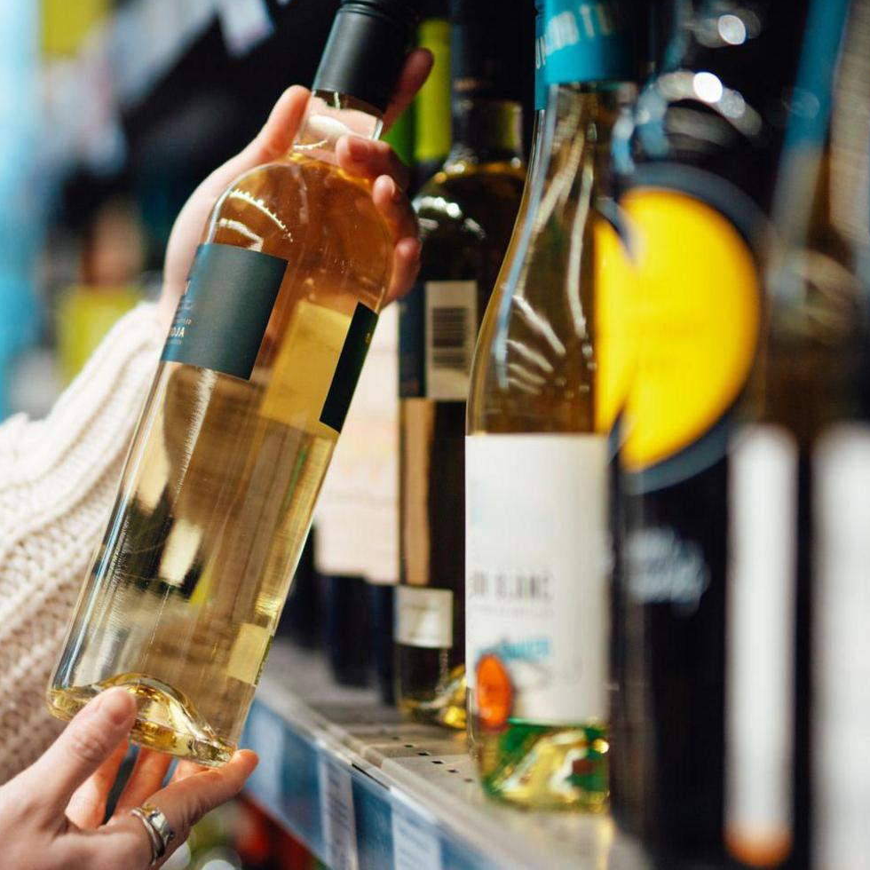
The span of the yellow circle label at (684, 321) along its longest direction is 73 millimeters.
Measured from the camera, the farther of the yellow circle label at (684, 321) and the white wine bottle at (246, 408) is the white wine bottle.
